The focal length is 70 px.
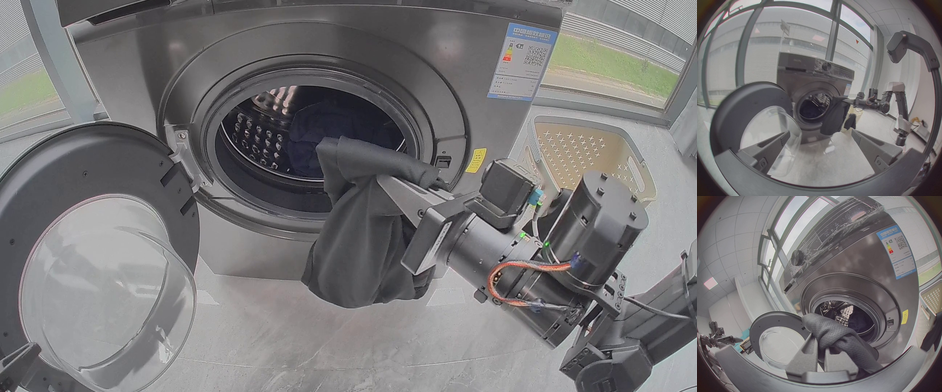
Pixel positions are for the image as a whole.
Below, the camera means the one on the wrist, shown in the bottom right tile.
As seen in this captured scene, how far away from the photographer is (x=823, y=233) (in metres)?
0.134

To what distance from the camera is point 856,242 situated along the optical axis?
11.1 cm

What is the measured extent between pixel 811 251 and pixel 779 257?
1.648 meters

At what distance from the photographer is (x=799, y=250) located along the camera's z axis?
202 millimetres

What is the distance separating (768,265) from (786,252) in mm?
1157

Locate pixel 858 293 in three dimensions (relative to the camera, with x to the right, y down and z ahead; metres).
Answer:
(0.109, -0.002, 0.170)

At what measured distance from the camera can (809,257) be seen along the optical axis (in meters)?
0.187

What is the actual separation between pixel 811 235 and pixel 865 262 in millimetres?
170

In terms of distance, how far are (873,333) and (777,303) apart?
12.560 feet

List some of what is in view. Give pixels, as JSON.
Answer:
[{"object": "garment", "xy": [840, 339]}, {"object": "basket", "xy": [930, 298]}]

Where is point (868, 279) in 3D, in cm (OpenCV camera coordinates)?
(11.6, -3.4, 13.5)

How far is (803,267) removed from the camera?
0.720ft

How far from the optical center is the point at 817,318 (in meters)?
0.092

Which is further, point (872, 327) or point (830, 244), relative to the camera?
point (872, 327)

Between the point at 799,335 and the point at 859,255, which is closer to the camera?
the point at 859,255

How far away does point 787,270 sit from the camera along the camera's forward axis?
0.291 meters

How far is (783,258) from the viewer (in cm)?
134.0

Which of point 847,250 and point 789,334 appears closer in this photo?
point 847,250
